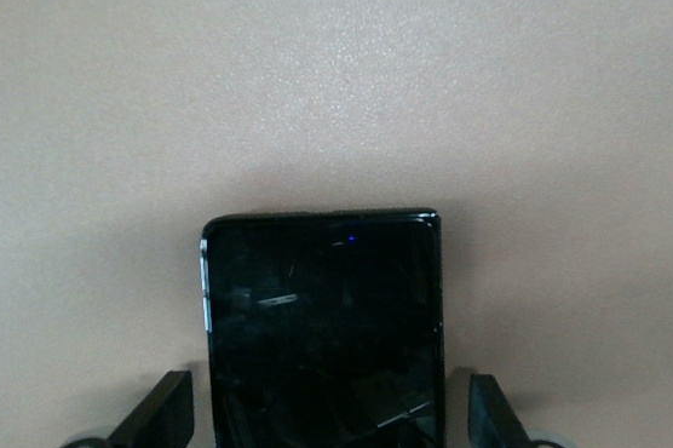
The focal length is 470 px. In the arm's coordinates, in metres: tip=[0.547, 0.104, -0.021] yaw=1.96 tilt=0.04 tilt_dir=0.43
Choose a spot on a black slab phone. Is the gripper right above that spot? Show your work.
Black slab phone: pixel (321, 348)
Going straight down, the gripper lands at: (332, 383)
Error right in the picture: about -0.001 m
Error up in the picture: about 0.025 m
Picture right, in the arm's axes = (cos(yaw), sin(yaw)) = (cos(1.96), sin(1.96)) = (-0.379, 0.925)
Picture up, in the arm's axes = (-sin(yaw), cos(yaw)) = (-0.925, -0.379)
Move = error right * picture right + error up * picture up = -0.001 * (-0.379, 0.925) + 0.025 * (-0.925, -0.379) = (-0.023, -0.010) m
Goal = tip + move = (0.547, 0.104) + (-0.023, -0.010) = (0.524, 0.094) m
Length of the move = sqrt((-0.023)^2 + (-0.010)^2) = 0.025 m
Lined up (within 0.02 m)? 0.025 >= 0.02, so no
